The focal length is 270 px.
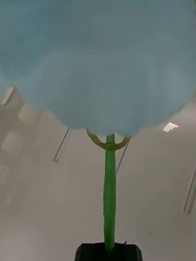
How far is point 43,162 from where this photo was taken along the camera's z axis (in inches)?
8.90

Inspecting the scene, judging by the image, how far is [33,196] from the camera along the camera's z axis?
0.218m

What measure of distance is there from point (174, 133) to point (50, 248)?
0.128 m

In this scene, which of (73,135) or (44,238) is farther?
(73,135)

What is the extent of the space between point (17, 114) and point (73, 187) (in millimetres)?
70

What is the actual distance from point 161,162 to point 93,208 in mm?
63

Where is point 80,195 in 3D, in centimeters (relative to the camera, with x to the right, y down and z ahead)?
(-1.3, 5.0, 21.3)

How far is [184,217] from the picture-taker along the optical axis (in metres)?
0.196

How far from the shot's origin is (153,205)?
202 mm

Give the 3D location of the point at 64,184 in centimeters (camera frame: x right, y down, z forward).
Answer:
(-2.6, 4.3, 21.7)

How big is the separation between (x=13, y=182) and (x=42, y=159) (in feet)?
0.095

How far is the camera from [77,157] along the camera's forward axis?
0.223 m

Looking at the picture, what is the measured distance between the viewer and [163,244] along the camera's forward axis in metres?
0.192

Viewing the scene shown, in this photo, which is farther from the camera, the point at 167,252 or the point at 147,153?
the point at 147,153

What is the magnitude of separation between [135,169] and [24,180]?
3.53 inches

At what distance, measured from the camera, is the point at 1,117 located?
0.619 feet

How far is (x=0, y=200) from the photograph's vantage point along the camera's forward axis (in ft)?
0.711

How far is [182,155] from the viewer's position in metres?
0.211

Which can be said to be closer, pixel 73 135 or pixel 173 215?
pixel 173 215

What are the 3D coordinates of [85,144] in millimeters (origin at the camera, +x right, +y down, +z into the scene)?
(-10, 11, 226)
